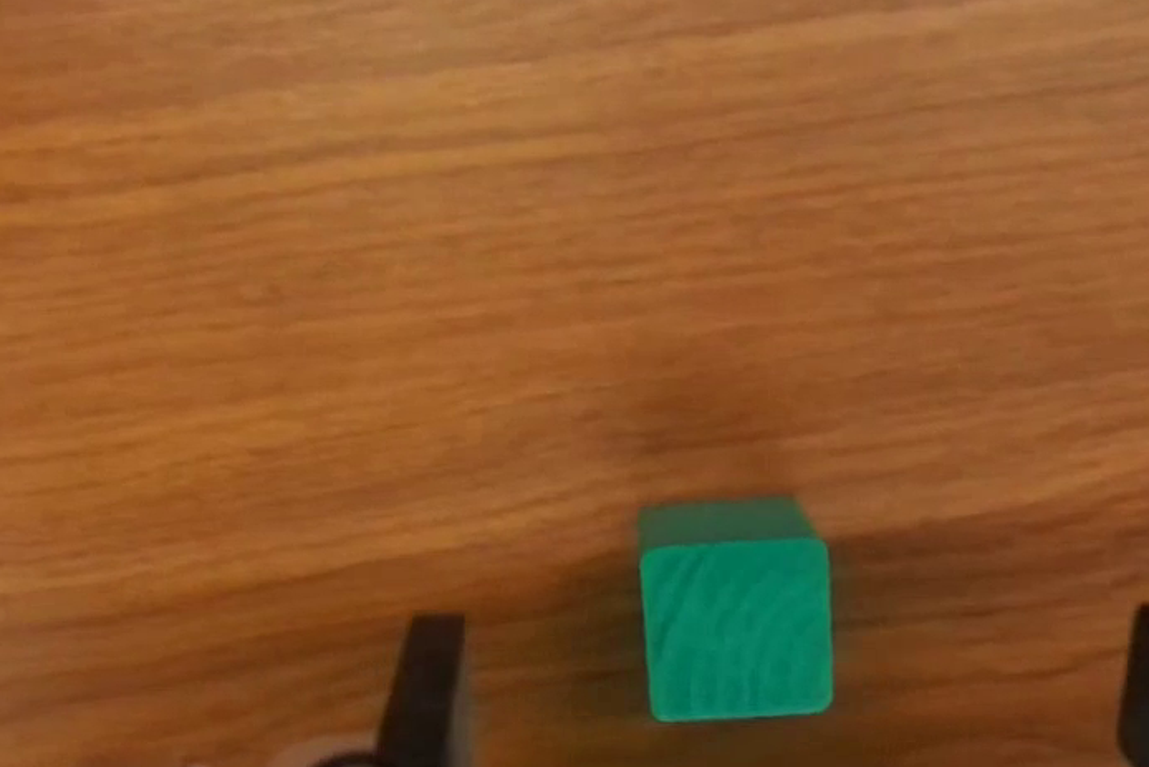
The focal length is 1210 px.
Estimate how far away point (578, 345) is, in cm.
21.6
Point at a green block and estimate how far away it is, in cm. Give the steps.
Location: (734, 552)
Opposite edges: (643, 615), (829, 603)
Apparent span = sqrt((829 - 643)^2 + (615 - 603)^2) = 186 px
True span ≈ 3.0 cm
Distance = focal length * true span / apparent span = 1210 * 3.0 / 186 = 19.5 cm
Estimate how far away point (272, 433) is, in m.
0.222
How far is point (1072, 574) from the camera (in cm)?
22.3
